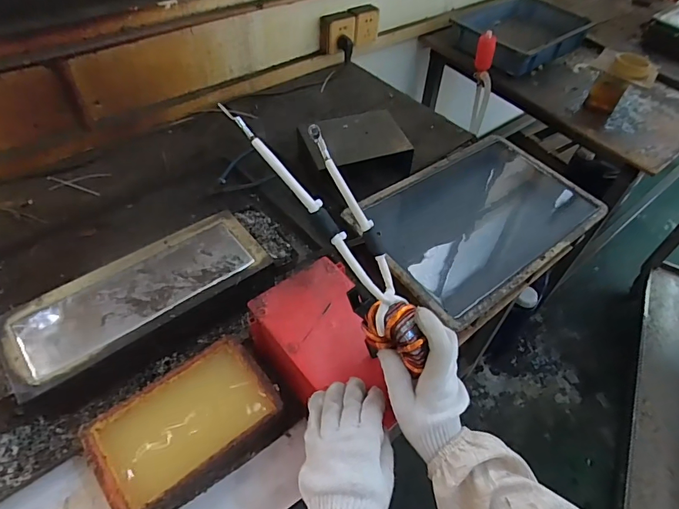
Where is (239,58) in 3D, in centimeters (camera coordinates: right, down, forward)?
(-24.1, -47.9, 108.1)

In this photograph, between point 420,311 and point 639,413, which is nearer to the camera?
point 420,311

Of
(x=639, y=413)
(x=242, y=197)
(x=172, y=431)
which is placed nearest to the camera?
(x=172, y=431)

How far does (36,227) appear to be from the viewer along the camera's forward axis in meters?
0.810

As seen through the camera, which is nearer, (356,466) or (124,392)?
(356,466)

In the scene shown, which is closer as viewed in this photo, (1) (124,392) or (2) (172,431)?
(2) (172,431)

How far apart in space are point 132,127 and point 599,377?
66.40 inches

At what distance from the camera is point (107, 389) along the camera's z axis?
61.8cm

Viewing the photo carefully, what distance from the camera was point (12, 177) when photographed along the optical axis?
89.8cm

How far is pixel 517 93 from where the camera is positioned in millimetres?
1276

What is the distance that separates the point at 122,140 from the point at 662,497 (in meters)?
1.616

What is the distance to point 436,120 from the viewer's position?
1.070 metres

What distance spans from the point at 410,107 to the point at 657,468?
1.211 m

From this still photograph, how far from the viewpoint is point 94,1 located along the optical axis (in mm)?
841

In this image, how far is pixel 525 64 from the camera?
1.284 meters

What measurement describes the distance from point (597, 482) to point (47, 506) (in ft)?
4.788

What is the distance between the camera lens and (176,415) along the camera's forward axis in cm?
54.1

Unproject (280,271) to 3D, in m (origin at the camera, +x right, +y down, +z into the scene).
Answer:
(-0.089, 0.026, 0.675)

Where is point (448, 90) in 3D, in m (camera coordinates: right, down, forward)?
(0.389, -0.580, 1.507)

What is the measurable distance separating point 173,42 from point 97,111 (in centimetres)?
21.7

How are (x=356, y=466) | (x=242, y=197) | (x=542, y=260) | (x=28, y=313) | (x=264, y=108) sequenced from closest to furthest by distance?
(x=356, y=466)
(x=28, y=313)
(x=542, y=260)
(x=242, y=197)
(x=264, y=108)

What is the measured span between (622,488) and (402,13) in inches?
60.16

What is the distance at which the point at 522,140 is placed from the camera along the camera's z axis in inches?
94.11
